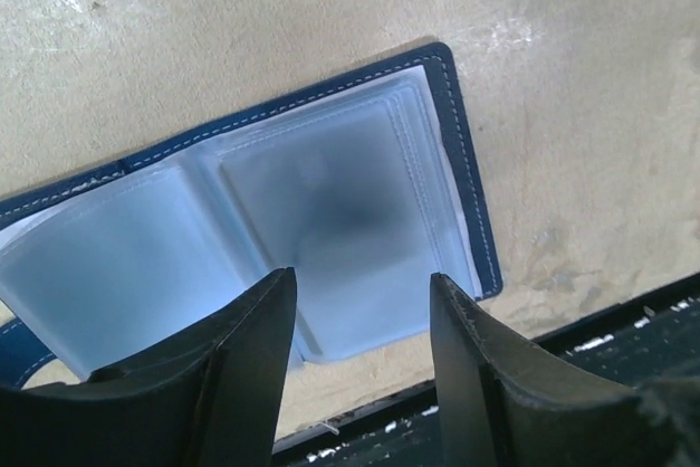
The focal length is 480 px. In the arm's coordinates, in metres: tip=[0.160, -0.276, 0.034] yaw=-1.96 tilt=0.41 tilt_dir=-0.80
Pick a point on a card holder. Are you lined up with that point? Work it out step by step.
Card holder: at (322, 190)
Spot straight below the gripper: (354, 250)
Gap right in the image: about -0.010 m
Gap up in the image: about 0.024 m
Image right, in the arm's axes = (cos(yaw), sin(yaw)) = (cos(-1.96), sin(-1.96)) = (-0.379, -0.925)
Image up, in the arm's axes = (-sin(yaw), cos(yaw)) = (0.925, -0.379)
Move = gap right * image right + gap up * image up = -0.010 * (-0.379, -0.925) + 0.024 * (0.925, -0.379) = (0.026, 0.000) m
Target = tip + move = (0.160, -0.276) + (0.026, 0.000) = (0.186, -0.276) m
Length of the move = sqrt(0.026^2 + 0.000^2) = 0.026 m
Lined up (within 0.02 m)? 0.026 >= 0.02, so no
